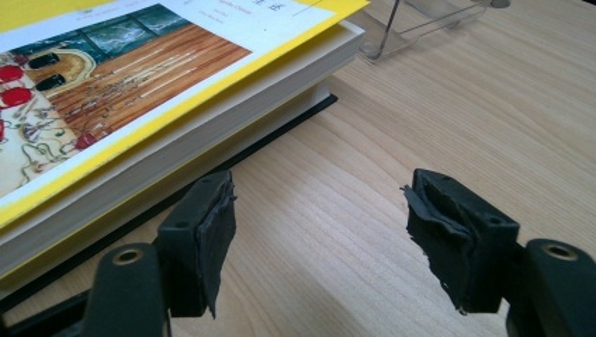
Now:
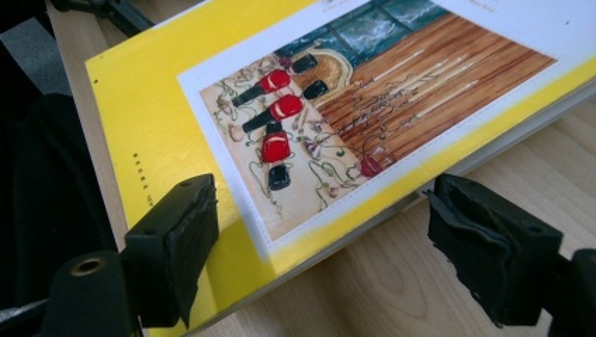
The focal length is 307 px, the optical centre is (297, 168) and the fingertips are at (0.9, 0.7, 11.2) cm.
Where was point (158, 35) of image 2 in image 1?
out of view
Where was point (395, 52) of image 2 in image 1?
[139, 51]
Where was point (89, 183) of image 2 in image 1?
out of view
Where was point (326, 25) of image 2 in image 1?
[77, 30]
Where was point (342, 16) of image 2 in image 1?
[96, 23]
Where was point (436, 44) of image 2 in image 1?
[174, 44]
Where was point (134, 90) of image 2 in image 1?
out of view
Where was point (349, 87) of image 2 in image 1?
[88, 79]
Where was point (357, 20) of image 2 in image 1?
[111, 27]
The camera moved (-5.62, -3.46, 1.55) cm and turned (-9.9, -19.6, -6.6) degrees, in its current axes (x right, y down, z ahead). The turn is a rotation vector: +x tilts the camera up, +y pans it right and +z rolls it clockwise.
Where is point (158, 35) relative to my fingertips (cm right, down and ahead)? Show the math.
Match in image 1: out of view, so can't triangulate
Depth by eye ≈ 15.8 cm
Right of the camera = (x - centre x) * depth / focal length = (158 - 297) * 15.8 / 307 = -7.2 cm
Down from the camera = (y - centre y) * depth / focal length = (35 - 168) * 15.8 / 307 = -6.8 cm
From the fingertips = (right, down, depth) - fingertips = (-7.2, -6.8, 15.8) - (0.9, 0.7, 11.2) = (-8.1, -7.5, 4.6) cm
Between the fingers? no
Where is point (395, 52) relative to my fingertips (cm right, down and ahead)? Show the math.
Match in image 1: (139, 51)
Lens distortion: small
With the camera's turn undone = (139, 51) rotated by (9.9, 19.6, 6.6) degrees = (265, -11)
Shift in x = 265 - 395 = -130 px
Pixels from centre = 265 - 297 = -32 px
Depth = (focal length * move right - pixels from centre * move ahead) / shift = (307 * (-5.62) - (-32) * 1.55) / (-130) = (-1725.34 - (-49.6)) / (-130) = -1675.74 / (-130) = 12.9 cm
Right of the camera = (x - centre x) * depth / focal length = (395 - 297) * 12.9 / 307 = 4.1 cm
Down from the camera = (y - centre y) * depth / focal length = (52 - 168) * 12.9 / 307 = -4.9 cm
From the fingertips = (right, down, depth) - fingertips = (4.1, -4.9, 12.9) - (0.9, 0.7, 11.2) = (3.2, -5.6, 1.7) cm
Between the fingers? no
